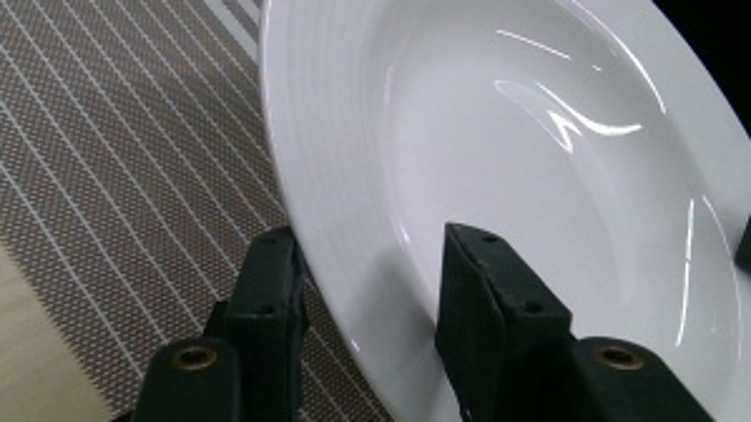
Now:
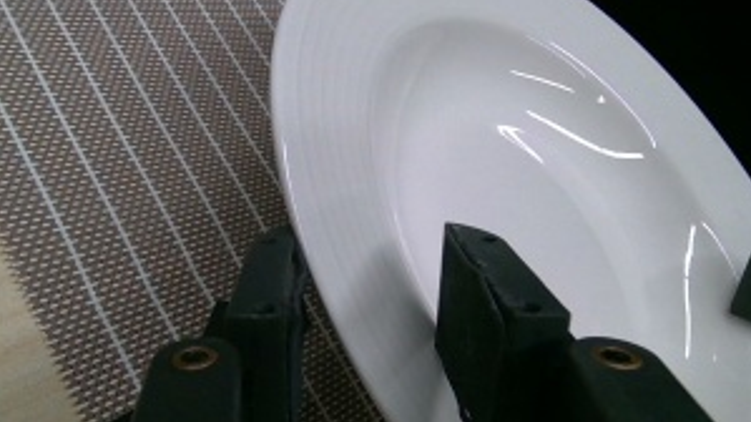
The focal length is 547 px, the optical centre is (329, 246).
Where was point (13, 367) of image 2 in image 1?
[20, 321]
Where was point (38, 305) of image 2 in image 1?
[32, 277]
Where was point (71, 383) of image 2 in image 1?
[64, 329]
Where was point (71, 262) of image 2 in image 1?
[52, 245]
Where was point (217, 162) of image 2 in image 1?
[157, 161]
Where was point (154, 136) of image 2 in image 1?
[104, 146]
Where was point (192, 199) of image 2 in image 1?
[140, 191]
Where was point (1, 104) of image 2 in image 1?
out of view
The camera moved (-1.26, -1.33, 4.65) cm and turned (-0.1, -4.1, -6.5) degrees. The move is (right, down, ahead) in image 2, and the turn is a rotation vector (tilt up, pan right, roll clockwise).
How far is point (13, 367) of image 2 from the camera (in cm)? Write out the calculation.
Same point in image 1: (20, 321)
Lens distortion: small
Without the rotation = (20, 321) rotated by (0.1, 4.1, 6.5) degrees = (64, 285)
Shift in y = 285 − 367 = -82 px
Pixels from centre = 285 − 246 = 39 px
Depth = (focal length × move down − pixels from centre × move ahead) ÷ shift = (547 × (-1.33) − 39 × 4.65) ÷ (-82) = (-727.51 − 181.35) ÷ (-82) = -908.86 ÷ (-82) = 11.1 cm
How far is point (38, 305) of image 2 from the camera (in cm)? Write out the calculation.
Same point in image 1: (32, 277)
Lens distortion: small
Without the rotation = (32, 277) rotated by (0.1, 4.1, 6.5) degrees = (79, 245)
Shift in y = 245 − 305 = -60 px
Pixels from centre = 245 − 246 = -1 px
Depth = (focal length × move down − pixels from centre × move ahead) ÷ shift = (547 × (-1.33) − (-1) × 4.65) ÷ (-60) = (-727.51 − (-4.65)) ÷ (-60) = -722.86 ÷ (-60) = 12.0 cm
